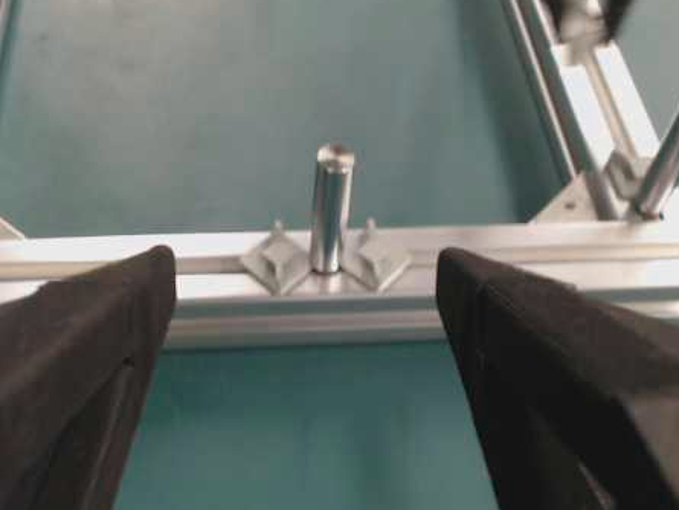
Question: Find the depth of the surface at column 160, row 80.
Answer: 43.9 cm

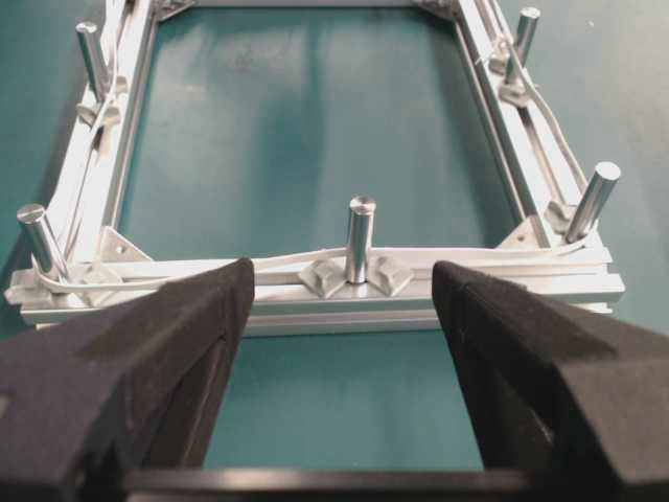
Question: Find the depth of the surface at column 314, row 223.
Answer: 40.9 cm

